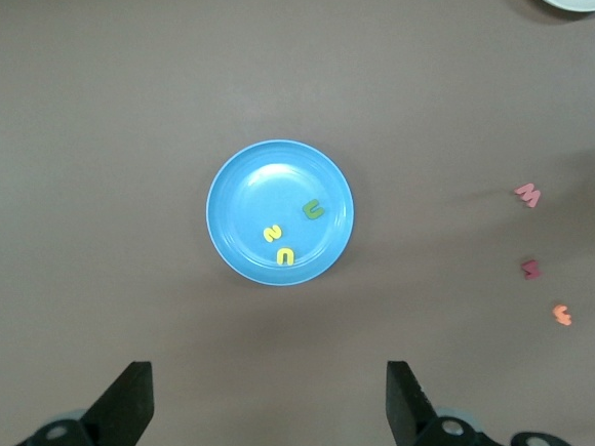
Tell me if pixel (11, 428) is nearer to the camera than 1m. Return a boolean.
true
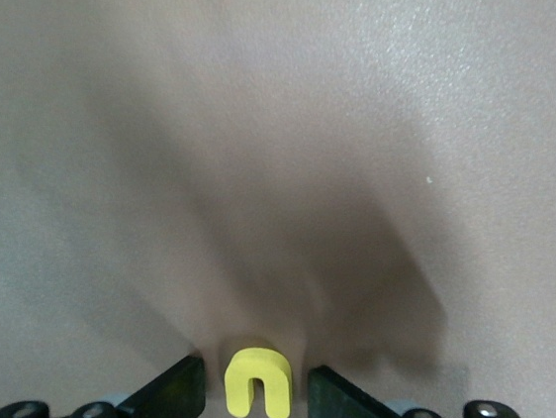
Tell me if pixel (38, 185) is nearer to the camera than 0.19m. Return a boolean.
true
